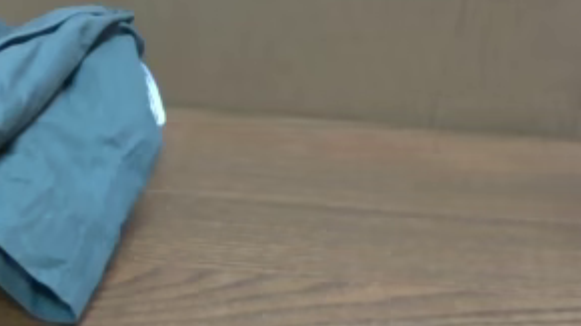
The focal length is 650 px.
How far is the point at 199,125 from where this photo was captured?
58.7 cm

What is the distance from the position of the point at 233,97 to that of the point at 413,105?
0.174 metres

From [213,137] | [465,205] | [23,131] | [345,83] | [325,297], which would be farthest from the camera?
[345,83]

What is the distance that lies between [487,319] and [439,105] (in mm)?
295

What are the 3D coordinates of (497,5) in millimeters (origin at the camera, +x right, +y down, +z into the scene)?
(181, -140, 616)

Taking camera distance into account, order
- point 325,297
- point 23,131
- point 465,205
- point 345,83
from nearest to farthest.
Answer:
1. point 23,131
2. point 325,297
3. point 465,205
4. point 345,83

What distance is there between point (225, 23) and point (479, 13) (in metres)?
0.228

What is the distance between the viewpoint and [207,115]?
0.608 meters

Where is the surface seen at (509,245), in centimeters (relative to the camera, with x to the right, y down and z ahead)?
(15.3, 5.9, 48.2)

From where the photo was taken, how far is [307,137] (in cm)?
59.8

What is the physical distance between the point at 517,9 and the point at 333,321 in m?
0.377

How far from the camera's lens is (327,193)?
0.511 metres

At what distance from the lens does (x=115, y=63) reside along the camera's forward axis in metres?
0.425

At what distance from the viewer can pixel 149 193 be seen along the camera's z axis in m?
0.469

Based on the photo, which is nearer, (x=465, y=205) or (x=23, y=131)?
(x=23, y=131)

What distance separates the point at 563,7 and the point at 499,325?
1.140 feet

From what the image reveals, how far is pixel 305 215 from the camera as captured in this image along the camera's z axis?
1.558 feet

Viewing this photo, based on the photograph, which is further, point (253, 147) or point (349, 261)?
point (253, 147)

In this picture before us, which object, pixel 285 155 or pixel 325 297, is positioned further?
pixel 285 155

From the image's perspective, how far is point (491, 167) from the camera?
59.6 centimetres

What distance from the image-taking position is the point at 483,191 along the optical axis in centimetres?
55.4

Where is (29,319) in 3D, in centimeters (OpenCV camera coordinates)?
(-14.1, 8.4, 33.2)

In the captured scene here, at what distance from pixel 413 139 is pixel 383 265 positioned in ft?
0.713
